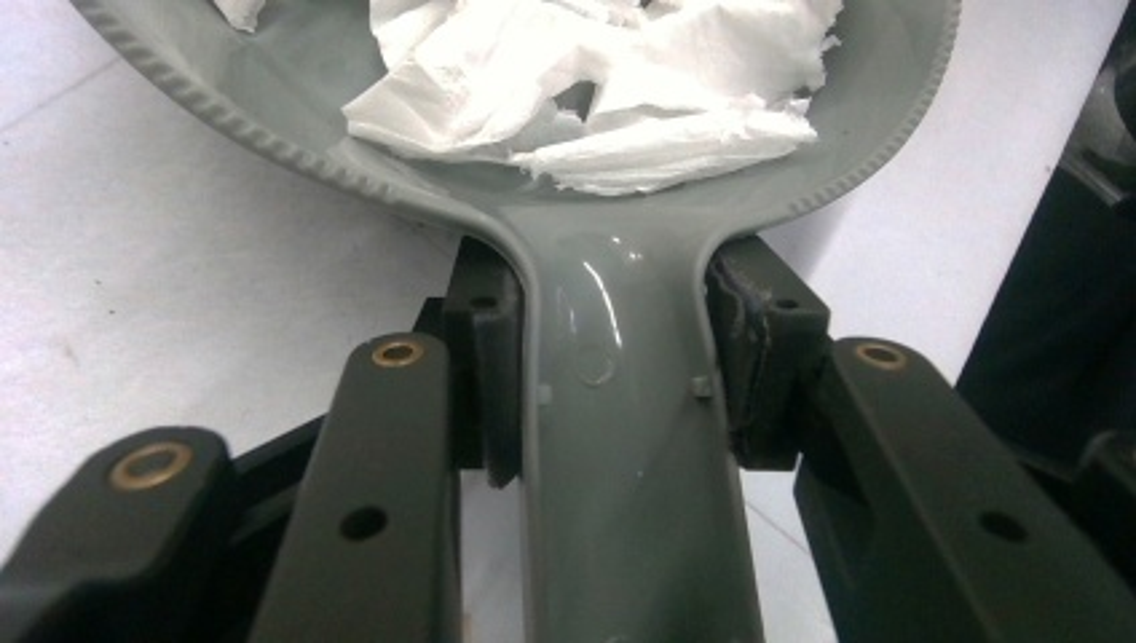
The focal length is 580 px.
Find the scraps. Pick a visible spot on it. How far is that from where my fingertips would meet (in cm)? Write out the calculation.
Where the fingertips would meet: pixel (593, 296), depth ≈ 10.8 cm
Scraps: pixel (604, 81), depth ≈ 10.9 cm
Ahead = object depth − fingertip depth = 10.9 − 10.8 = 0.1 cm
Right of the fingertips ≈ 0.2 cm
Down from the fingertips ≈ -4.0 cm
Straight-line distance = √(ahead² + right² + down²) = √(0.1² + 0.2² + (-4.0)²) = 4.0 cm
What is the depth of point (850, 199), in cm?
15.9
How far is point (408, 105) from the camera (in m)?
0.100
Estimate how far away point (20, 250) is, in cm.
10.7
